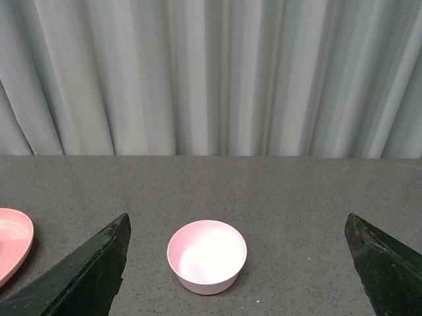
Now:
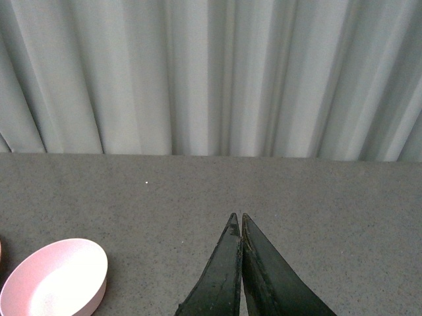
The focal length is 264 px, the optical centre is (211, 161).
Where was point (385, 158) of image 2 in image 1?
[369, 155]
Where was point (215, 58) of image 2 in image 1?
[212, 68]
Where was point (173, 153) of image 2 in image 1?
[176, 154]
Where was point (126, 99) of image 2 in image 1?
[135, 106]
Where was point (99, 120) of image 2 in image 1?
[111, 124]
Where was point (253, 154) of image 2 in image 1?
[249, 153]
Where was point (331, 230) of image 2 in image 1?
[315, 214]
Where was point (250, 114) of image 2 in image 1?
[245, 117]
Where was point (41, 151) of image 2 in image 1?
[60, 154]
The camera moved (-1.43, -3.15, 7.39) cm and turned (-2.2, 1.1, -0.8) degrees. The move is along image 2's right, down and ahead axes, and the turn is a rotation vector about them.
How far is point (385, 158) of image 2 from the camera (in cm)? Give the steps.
Same point in image 1: (369, 155)
Lens distortion: small
With the camera's turn undone = (369, 155) rotated by (2.2, -1.1, 0.8) degrees = (363, 147)
Disparity in x = 363 - 385 = -22 px
Pixels from centre = 363 - 211 = 152 px
Depth = (focal length * move right - pixels from centre * move ahead) / disparity = (264 * (-1.43) - 152 * 7.39) / (-22) = (-377.52 - 1123.28) / (-22) = -1500.8 / (-22) = 68.2 cm
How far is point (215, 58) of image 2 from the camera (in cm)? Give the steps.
Same point in image 1: (212, 68)
Lens distortion: small
With the camera's turn undone = (212, 68) rotated by (2.2, -1.1, 0.8) degrees = (208, 56)
Disparity in x = 208 - 215 = -7 px, too small to triangulate
Estimated depth ~ 55.3 cm
